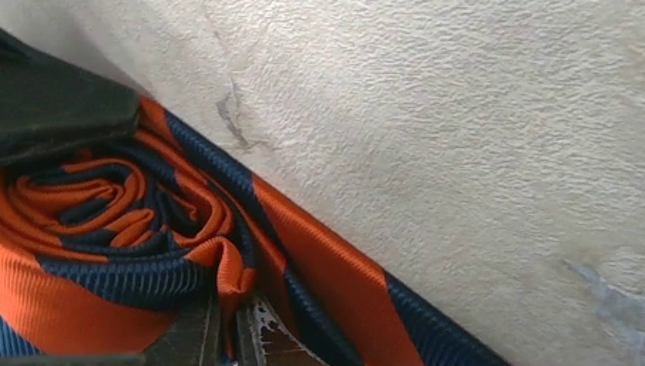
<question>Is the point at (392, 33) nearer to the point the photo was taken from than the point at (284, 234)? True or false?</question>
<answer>true</answer>
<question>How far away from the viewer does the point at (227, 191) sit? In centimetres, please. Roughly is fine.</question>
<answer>I'd say 14 cm.</answer>
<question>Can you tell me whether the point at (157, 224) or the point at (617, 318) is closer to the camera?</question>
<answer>Closer: the point at (617, 318)</answer>
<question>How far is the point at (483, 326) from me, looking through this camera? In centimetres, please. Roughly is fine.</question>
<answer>12 cm.</answer>
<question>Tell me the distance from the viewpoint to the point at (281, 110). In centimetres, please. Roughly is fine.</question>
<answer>Depth: 12 cm.</answer>
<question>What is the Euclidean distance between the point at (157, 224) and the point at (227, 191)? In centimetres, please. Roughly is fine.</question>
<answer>Somewhere around 2 cm.</answer>
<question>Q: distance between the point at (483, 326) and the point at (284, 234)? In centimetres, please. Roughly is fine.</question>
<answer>Straight line: 4 cm.</answer>
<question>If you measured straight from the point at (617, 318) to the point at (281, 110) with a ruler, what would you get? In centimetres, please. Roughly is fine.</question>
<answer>Just about 7 cm.</answer>
